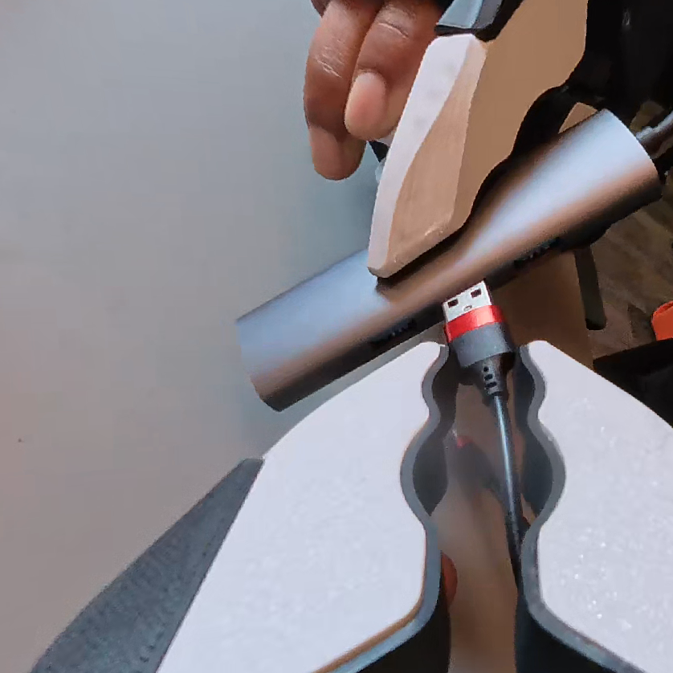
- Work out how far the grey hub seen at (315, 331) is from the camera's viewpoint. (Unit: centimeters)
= 16.0
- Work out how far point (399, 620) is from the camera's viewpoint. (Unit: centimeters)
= 6.9
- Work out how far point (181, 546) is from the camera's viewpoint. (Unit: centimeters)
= 8.5
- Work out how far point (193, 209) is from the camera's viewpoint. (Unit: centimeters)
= 23.0
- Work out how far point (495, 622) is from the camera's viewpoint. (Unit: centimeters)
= 20.9
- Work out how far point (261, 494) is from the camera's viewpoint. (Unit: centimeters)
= 9.1
